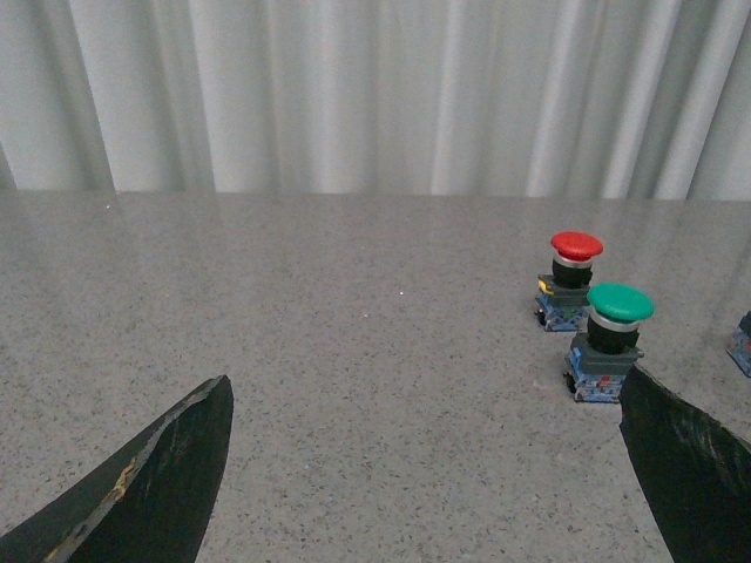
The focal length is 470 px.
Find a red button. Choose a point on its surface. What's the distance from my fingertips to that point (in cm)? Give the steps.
Where the fingertips would meet: at (422, 373), depth ≈ 10.2 cm
Red button: at (577, 246), depth ≈ 35.1 cm
Forward = object depth - fingertip depth = 35.1 - 10.2 = 24.9 cm
Right of the fingertips ≈ 14.3 cm
Down from the fingertips ≈ -5.0 cm
Total distance = sqrt(forward^2 + right^2 + down^2) = sqrt(24.9^2 + 14.3^2 + (-5.0)^2) = 29.1 cm
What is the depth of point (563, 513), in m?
0.238
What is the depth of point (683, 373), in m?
0.338
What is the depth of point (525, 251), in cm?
52.3
